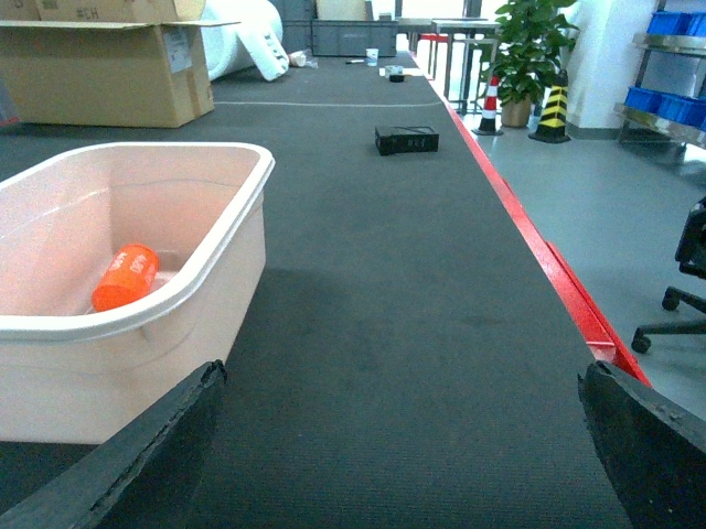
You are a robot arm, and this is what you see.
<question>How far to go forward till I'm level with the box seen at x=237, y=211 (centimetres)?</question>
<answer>25.0 centimetres</answer>
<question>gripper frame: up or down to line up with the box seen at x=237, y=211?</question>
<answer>Down</answer>
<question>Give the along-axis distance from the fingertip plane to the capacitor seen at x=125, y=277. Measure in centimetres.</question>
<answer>31.2 centimetres</answer>
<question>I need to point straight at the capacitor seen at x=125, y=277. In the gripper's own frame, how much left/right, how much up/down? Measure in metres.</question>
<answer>Left 0.257 metres, down 0.161 metres</answer>
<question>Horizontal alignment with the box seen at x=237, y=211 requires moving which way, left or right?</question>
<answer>Left</answer>
